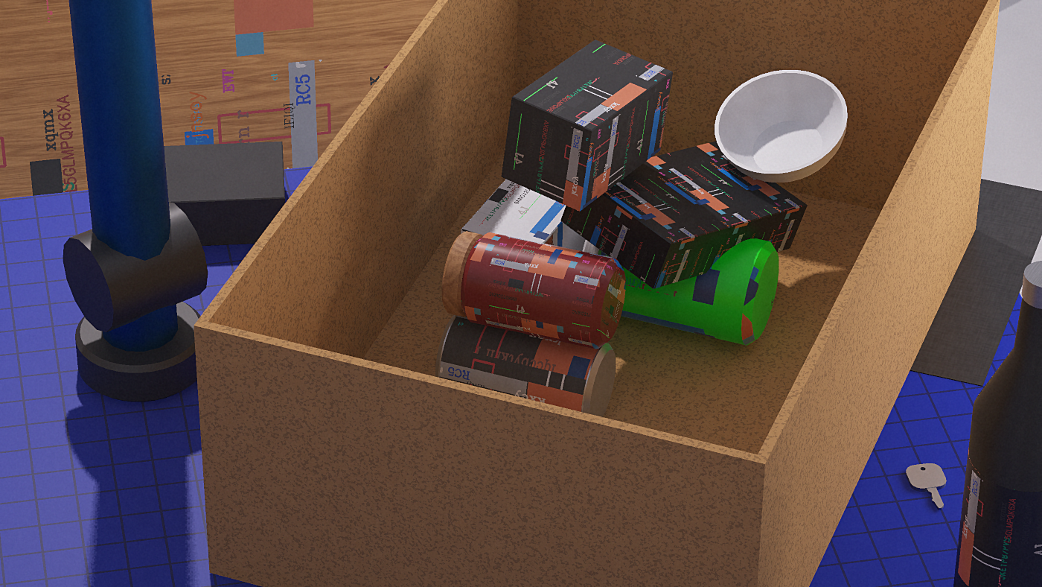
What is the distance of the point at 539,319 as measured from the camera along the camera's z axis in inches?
98.14

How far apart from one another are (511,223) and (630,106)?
0.149 m

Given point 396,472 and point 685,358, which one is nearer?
point 396,472

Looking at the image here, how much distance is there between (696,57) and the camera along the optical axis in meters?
2.755

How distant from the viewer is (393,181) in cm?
259.2

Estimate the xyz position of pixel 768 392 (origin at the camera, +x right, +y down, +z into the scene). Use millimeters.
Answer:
(187, 74, 2587)

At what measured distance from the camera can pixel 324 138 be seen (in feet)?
10.540

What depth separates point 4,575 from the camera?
2421mm

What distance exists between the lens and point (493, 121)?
279.8cm

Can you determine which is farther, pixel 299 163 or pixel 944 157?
pixel 299 163

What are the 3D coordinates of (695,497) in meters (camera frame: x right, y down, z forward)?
(0.113, 0.132, 2.218)

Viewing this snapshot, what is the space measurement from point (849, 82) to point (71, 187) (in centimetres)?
83.2

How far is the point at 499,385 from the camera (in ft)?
8.294

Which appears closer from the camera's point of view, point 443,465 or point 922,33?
point 443,465

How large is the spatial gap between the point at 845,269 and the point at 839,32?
187mm

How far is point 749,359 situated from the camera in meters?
2.619

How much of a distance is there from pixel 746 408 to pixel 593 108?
0.257m
